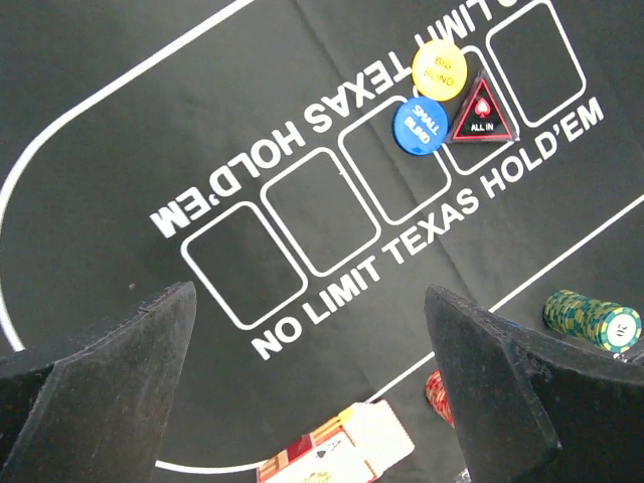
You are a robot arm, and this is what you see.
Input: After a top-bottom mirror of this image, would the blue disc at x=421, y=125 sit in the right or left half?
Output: right
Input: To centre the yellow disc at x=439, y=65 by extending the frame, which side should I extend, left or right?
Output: right
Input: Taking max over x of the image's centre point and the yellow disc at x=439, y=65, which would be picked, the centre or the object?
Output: the object
